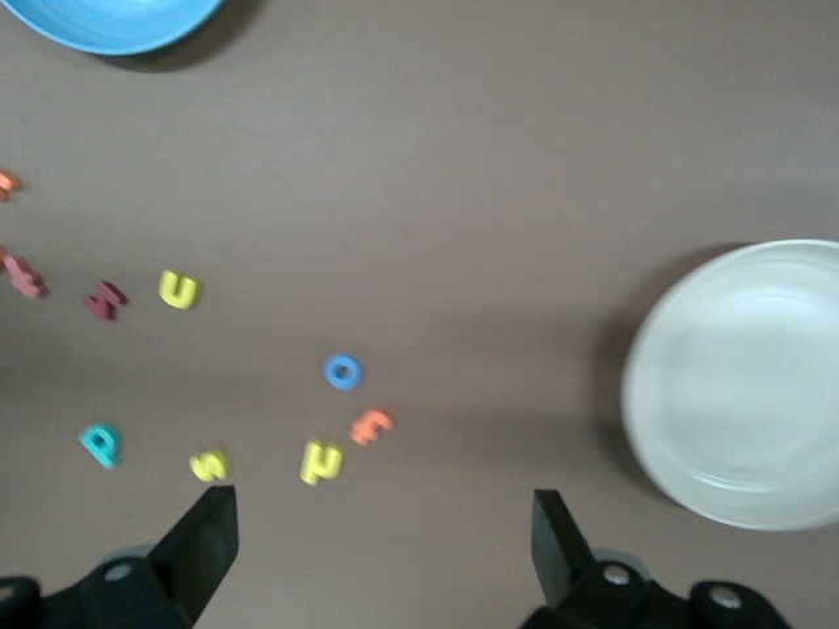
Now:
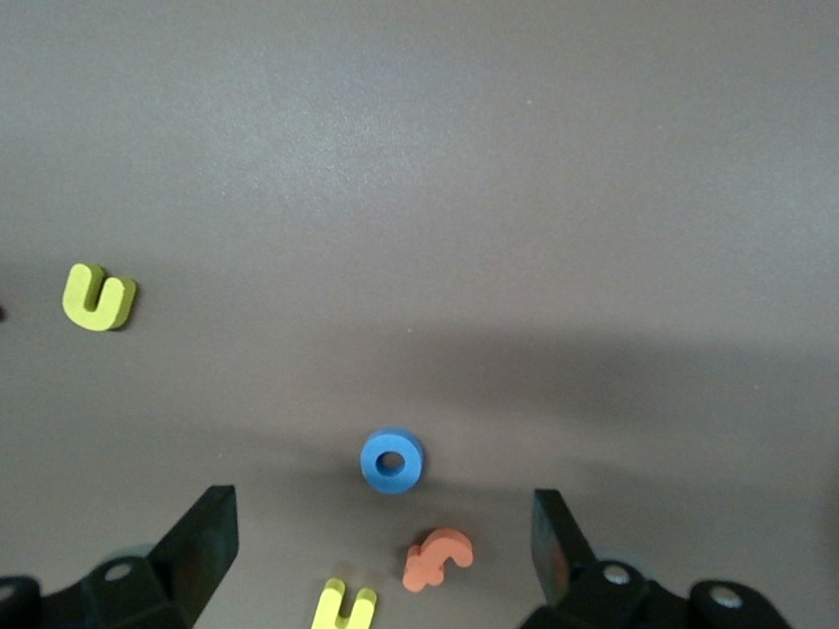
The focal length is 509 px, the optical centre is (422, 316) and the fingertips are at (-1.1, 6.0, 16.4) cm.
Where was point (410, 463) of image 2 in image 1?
[355, 373]
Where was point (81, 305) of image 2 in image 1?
[169, 293]
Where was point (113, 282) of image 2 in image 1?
[187, 280]
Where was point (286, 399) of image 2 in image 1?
[284, 340]
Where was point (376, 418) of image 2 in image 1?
[335, 348]
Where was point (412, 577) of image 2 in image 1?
[358, 436]
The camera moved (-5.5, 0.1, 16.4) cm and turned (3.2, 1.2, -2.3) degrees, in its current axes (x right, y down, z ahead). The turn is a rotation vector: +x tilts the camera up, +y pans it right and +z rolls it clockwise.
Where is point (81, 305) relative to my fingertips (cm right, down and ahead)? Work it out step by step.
Match in image 1: (169, 293)
Lens distortion: small
With the camera's turn undone = (169, 293) rotated by (-3.2, -1.2, 2.3) degrees = (157, 311)
Disparity in x = 157 - 81 = 76 px
Pixels from centre = 157 - 422 = -265 px
Depth = (focal length * move right - pixels from centre * move ahead) / disparity = (509 * (-5.5) - (-265) * 16.4) / 76 = (-2799.5 - (-4346)) / 76 = 1546.5 / 76 = 20.3 cm
Right of the camera = (x - centre x) * depth / focal length = (81 - 422) * 20.3 / 509 = -13.6 cm
Down from the camera = (y - centre y) * depth / focal length = (305 - 316) * 20.3 / 509 = -0.4 cm
From the fingertips = (right, down, depth) - fingertips = (-13.6, -0.4, 20.3) - (-1.1, 6.0, 16.4) = (-12.5, -6.4, 3.9) cm
Between the fingers? no
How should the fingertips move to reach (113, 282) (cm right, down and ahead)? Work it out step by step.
Match in image 1: (187, 280)
Lens distortion: small
With the camera's turn undone = (187, 280) rotated by (-3.2, -1.2, 2.3) degrees = (176, 299)
Disparity in x = 176 - 113 = 63 px
Pixels from centre = 176 - 422 = -246 px
Depth = (focal length * move right - pixels from centre * move ahead) / disparity = (509 * (-5.5) - (-246) * 16.4) / 63 = (-2799.5 - (-4034.4)) / 63 = 1234.9 / 63 = 19.6 cm
Right of the camera: about -12.1 cm
Down from the camera: about -1.3 cm
From the fingertips = (right, down, depth) - fingertips = (-12.1, -1.3, 19.6) - (-1.1, 6.0, 16.4) = (-11.0, -7.3, 3.2) cm
Between the fingers? no
